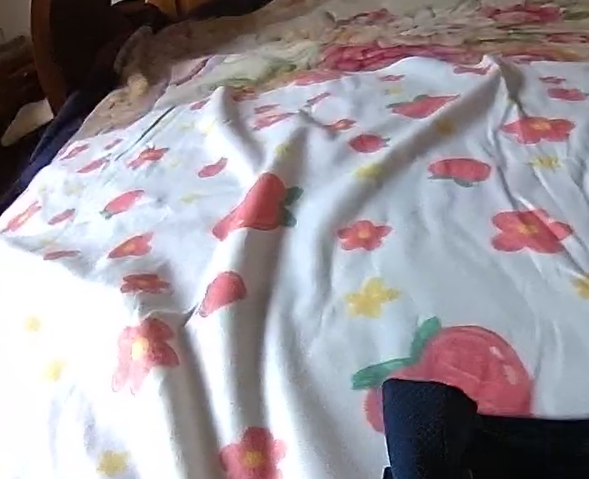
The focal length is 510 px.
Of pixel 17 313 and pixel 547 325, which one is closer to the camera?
pixel 547 325

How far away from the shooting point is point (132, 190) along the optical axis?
51.7cm

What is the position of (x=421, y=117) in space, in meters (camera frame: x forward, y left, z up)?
(0.479, -0.114, 0.119)

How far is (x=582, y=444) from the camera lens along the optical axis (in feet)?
0.55

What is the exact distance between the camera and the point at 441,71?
59.6 centimetres

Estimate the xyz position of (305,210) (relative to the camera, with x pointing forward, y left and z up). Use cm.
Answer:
(37.0, -0.7, 2.0)

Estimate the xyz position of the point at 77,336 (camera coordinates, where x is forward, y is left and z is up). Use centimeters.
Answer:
(32.0, 14.5, -5.5)

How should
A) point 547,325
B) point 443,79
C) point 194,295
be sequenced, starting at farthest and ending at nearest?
point 443,79 → point 194,295 → point 547,325

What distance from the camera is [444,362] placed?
0.23m

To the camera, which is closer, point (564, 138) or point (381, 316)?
point (381, 316)

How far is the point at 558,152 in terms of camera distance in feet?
1.24

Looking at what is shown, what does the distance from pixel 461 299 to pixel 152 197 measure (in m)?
0.32

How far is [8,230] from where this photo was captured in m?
0.56

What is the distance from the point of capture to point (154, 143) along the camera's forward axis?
0.63 metres

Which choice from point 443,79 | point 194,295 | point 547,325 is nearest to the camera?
point 547,325

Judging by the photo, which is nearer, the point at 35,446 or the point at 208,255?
the point at 35,446

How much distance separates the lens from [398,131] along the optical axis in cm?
45.7

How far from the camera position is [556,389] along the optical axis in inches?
7.79

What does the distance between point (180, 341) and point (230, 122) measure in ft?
1.21

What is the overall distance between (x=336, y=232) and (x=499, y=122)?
21.2 centimetres

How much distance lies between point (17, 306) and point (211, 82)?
1.728 ft

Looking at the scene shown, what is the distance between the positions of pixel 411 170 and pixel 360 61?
381mm

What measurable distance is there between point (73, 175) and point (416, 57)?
47.1cm
